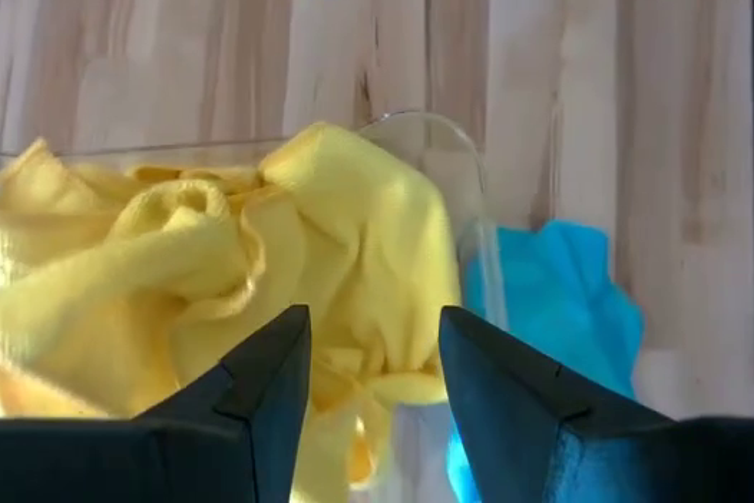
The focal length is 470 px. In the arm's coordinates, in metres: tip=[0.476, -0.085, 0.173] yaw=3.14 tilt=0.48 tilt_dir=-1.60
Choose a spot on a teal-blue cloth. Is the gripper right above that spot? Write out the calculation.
Teal-blue cloth: at (575, 318)
Going straight down, the gripper lands at: (357, 319)
Error right in the image ≈ 0.126 m
Error up in the image ≈ -0.001 m
Image right, in the arm's axes = (cos(yaw), sin(yaw)) = (cos(3.14), sin(3.14)) = (-1.000, 0.002)
Image up, in the arm's axes = (-sin(yaw), cos(yaw)) = (-0.002, -1.000)
Move = error right × image right + error up × image up = 0.126 × (-1.000, 0.002) + (-0.001) × (-0.002, -1.000) = (-0.126, 0.001) m
New position = tip + move = (0.476, -0.085) + (-0.126, 0.001) = (0.350, -0.084) m
Length of the move = √((-0.126)² + 0.001²) = 0.126 m
Lined up (within 0.02 m)? 0.126 ≥ 0.02, so no
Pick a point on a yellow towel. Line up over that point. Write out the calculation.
Yellow towel: at (129, 268)
Going straight down, the gripper lands at: (357, 319)
Error right in the image ≈ -0.085 m
Error up in the image ≈ 0.020 m
Image right, in the arm's axes = (cos(yaw), sin(yaw)) = (cos(3.14), sin(3.14)) = (-1.000, 0.002)
Image up, in the arm's axes = (-sin(yaw), cos(yaw)) = (-0.002, -1.000)
Move = error right × image right + error up × image up = -0.085 × (-1.000, 0.002) + 0.020 × (-0.002, -1.000) = (0.085, -0.020) m
New position = tip + move = (0.476, -0.085) + (0.085, -0.020) = (0.561, -0.105) m
Length of the move = √(0.085² + (-0.020)²) = 0.087 m
Already lined up (within 0.02 m)? 0.087 ≥ 0.02, so no
